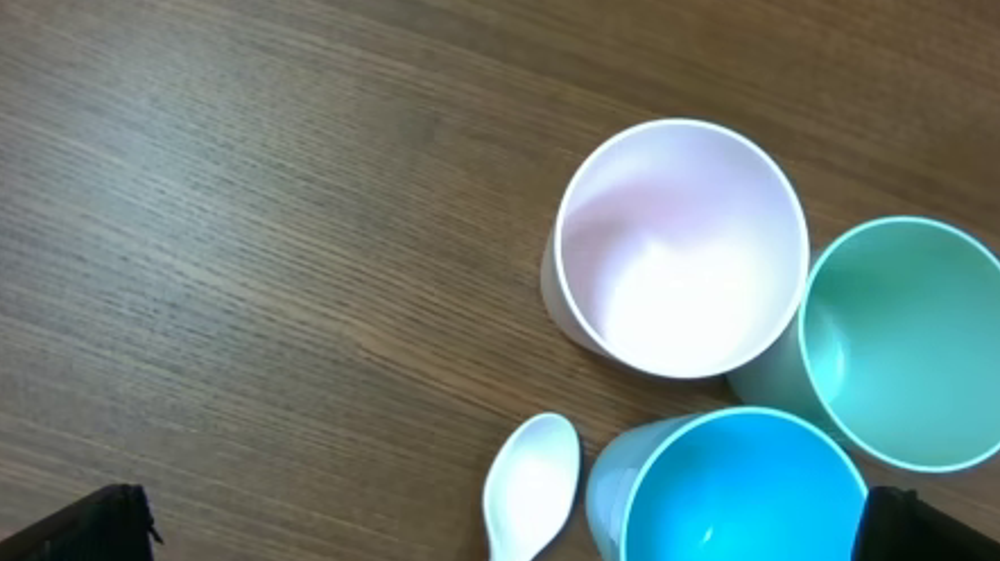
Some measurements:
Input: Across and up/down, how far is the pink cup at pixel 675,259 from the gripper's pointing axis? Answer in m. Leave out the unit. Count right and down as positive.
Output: 0.066, 0.054
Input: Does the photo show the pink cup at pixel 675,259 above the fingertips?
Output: yes
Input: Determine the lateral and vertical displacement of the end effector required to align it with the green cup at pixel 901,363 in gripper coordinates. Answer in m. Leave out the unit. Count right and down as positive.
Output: 0.143, 0.077
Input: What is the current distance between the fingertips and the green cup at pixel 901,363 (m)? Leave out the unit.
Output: 0.222
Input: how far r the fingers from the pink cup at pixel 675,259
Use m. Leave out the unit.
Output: 0.207
